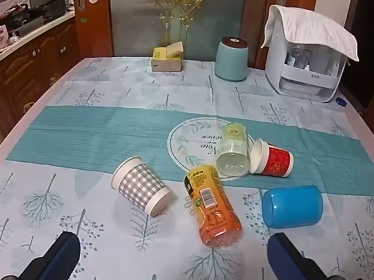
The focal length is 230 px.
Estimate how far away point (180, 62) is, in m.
0.759
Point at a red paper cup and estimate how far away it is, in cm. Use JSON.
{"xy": [272, 160], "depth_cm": 42.5}
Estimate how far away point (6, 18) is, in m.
1.122
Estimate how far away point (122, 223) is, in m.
0.383
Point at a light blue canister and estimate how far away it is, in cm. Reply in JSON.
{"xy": [232, 59], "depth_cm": 69.7}
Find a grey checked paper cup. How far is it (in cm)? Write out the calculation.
Pixel: (141, 186)
Edges: (128, 200), (155, 174)
Size in pixels = √((155 − 128)² + (200 − 174)²) = 37 px
Real size ≈ 6.1 cm
Distance = focal length × real size / size in pixels = 230 × 6.1 / 37 = 37.9 cm
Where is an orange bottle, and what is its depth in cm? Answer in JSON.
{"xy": [212, 211], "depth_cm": 33.7}
